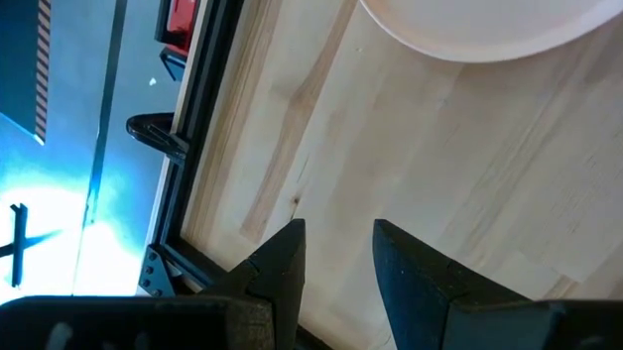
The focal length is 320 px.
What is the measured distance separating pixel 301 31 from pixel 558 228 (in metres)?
0.232

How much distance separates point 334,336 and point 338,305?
3.4cm

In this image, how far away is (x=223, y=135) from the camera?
0.309 m

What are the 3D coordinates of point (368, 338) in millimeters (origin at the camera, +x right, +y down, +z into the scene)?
(51, 147, 284)

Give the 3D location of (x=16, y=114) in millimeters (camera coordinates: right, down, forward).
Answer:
(-1918, -393, 2085)

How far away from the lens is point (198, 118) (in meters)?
0.303

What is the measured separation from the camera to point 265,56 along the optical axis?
27.4cm

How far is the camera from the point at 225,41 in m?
0.282

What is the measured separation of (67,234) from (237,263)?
2382 mm

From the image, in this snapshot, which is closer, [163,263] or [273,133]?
[273,133]

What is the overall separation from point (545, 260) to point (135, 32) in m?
1.781

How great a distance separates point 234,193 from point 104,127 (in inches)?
70.29

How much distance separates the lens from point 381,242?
0.307 ft

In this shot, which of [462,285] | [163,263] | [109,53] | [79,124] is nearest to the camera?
[462,285]

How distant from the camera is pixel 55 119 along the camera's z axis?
1.920m

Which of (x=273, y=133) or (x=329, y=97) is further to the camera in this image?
(x=273, y=133)

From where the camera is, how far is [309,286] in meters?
0.301

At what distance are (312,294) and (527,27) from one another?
26.4 centimetres

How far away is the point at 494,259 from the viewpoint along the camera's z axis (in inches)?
8.95

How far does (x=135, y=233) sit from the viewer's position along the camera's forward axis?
1.809 m

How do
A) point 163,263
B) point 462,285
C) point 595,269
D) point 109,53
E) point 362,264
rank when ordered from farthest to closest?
point 109,53
point 163,263
point 362,264
point 595,269
point 462,285

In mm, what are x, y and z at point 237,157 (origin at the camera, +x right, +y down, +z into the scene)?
(-70, -17, 307)

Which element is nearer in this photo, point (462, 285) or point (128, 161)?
point (462, 285)
